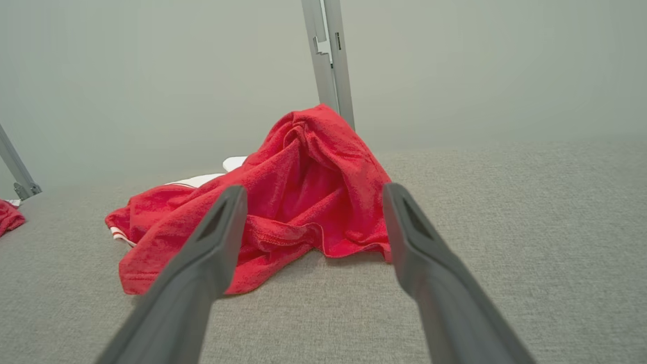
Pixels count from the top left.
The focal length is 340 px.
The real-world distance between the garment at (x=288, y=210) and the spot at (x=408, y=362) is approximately 14 cm.
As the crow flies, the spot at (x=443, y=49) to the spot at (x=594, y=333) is 59 cm.
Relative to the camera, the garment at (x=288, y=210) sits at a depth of 29 cm.
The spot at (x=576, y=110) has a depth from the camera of 71 cm.
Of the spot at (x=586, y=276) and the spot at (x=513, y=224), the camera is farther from the spot at (x=513, y=224).
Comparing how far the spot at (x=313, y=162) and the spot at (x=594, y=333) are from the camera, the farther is the spot at (x=313, y=162).
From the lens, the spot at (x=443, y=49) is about 69 cm away.
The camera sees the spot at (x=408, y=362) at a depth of 22 cm.
